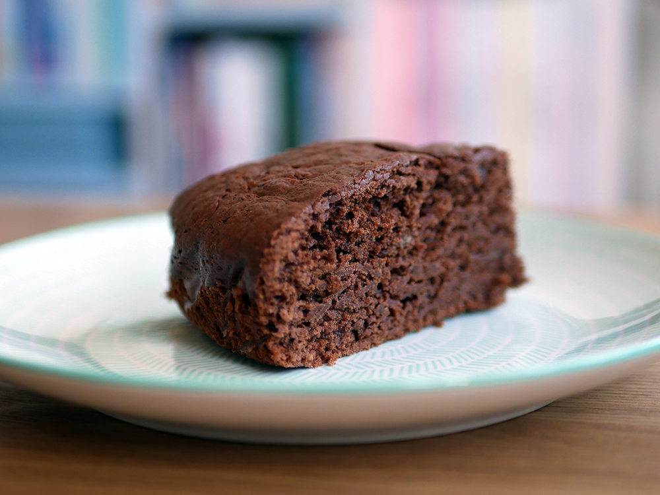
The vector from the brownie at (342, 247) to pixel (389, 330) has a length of 1.2 inches.
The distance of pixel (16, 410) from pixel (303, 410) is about 2.6 inches.
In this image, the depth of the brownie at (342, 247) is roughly 9.5 inches.
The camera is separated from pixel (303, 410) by 7.1 inches.
